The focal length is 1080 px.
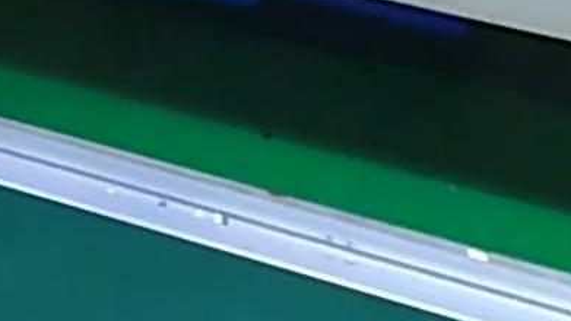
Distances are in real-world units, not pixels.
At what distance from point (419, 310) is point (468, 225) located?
76 millimetres

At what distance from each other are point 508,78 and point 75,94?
260 mm

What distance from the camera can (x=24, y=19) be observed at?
2.250ft

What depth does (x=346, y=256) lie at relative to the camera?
1.891 ft

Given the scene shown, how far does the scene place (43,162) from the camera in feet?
2.023

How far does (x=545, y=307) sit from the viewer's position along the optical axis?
22.23 inches

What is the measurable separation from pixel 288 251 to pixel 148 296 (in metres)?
0.078

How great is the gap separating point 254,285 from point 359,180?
0.315 feet

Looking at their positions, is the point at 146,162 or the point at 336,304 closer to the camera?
the point at 336,304

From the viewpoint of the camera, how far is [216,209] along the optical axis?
60.4 cm

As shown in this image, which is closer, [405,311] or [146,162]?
[405,311]

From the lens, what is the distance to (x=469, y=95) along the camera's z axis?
0.615 m

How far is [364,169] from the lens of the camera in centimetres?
61.8

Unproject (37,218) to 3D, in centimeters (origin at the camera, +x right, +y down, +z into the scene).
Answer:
(-13.6, 3.2, 58.8)

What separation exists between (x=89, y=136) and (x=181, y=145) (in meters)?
0.057

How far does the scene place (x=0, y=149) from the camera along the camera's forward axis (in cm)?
62.1

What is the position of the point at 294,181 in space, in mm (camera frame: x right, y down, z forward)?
(5, 12, 621)

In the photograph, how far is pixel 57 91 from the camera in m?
0.665

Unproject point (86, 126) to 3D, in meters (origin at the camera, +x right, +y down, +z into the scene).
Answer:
(-0.120, -0.021, 0.650)

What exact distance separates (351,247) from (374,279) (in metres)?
0.025
